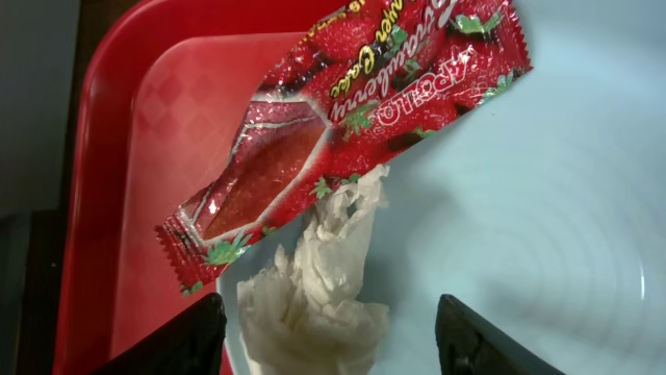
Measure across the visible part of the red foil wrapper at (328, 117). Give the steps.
Physical size ≈ 4.3 cm
Endpoints: (287, 53), (364, 172)
Apparent size = √((364 - 287)² + (172 - 53)²) = 142 px
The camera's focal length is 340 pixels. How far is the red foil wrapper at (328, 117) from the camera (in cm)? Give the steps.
Depth = focal length × physical size / apparent size = 340 × 4.3 / 142 = 10.3 cm
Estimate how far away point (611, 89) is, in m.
0.102
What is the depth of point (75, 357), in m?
0.155
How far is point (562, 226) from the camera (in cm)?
10.8
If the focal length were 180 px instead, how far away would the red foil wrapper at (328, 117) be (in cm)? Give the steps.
Depth = focal length × physical size / apparent size = 180 × 4.3 / 142 = 5.5 cm
